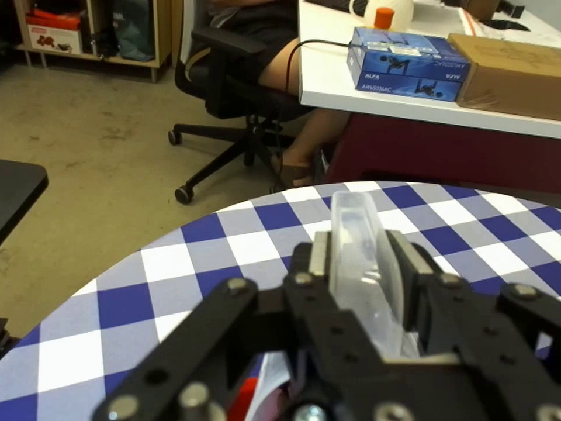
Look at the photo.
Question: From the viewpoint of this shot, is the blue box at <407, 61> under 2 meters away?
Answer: yes

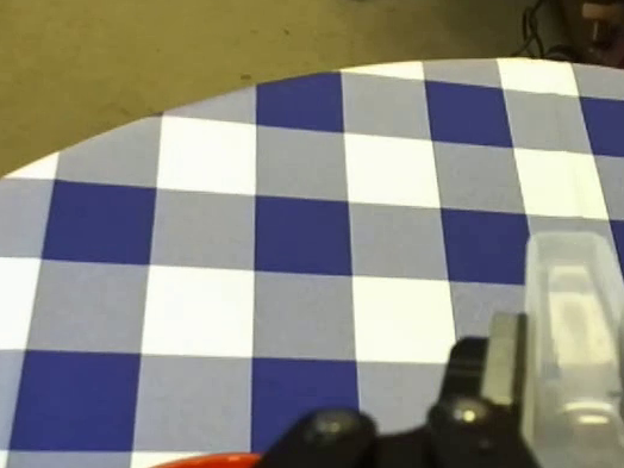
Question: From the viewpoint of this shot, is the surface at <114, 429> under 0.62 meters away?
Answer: yes

